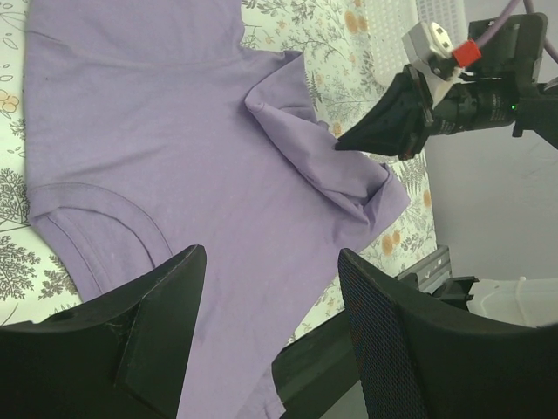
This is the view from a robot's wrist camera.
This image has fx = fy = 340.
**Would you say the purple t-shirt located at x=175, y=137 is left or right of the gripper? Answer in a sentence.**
The lateral correction needed for the purple t-shirt is to the left.

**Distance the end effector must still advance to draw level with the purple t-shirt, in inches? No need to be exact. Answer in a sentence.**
Along the gripper's pointing direction, the purple t-shirt lies ahead of the fingertips by 8 inches.

